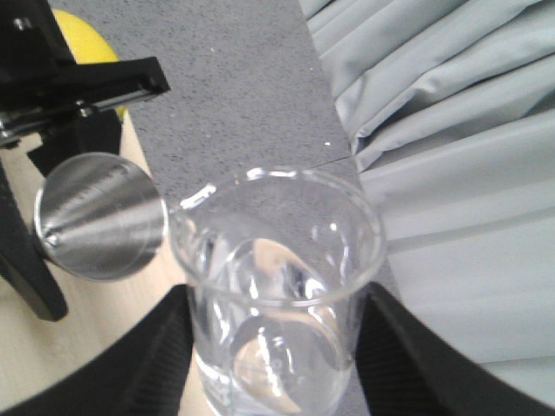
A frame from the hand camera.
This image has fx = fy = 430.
Operator: Between pixel (489, 167) and pixel (250, 248), which is nearer the lens?
Robot: Pixel (250, 248)
Operator: What depth does the camera see pixel (365, 30) at? Write numbers in words.
Robot: Fifty-three centimetres
Operator: What depth does the camera see pixel (106, 97) at? Write numbers in words.
Robot: Nineteen centimetres
Operator: Depth to pixel (435, 74), please. Write numbers in words.
Robot: Forty-eight centimetres
Operator: From where this photo was taken, how far away is pixel (392, 30)? Write numbers in words.
Robot: Fifty-one centimetres
Operator: Between pixel (106, 97) and pixel (365, 30), how far is it? Write numbers in words.
Robot: Forty-three centimetres
Operator: Straight-line distance, pixel (449, 129) to pixel (392, 30)? Write numbers in words.
Robot: Fourteen centimetres
Operator: Depth to pixel (449, 129), please. Write numbers in words.
Robot: Fifty centimetres
